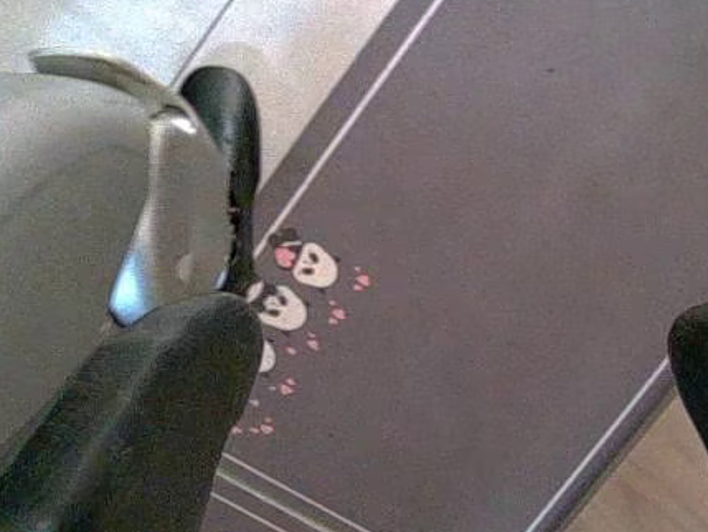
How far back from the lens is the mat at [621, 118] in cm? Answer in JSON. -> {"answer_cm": 57.7}
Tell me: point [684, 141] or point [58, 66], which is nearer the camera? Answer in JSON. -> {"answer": "point [58, 66]"}
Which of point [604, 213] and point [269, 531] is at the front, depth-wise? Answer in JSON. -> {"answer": "point [604, 213]"}
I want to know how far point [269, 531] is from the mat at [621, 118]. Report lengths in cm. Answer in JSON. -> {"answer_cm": 52.9}
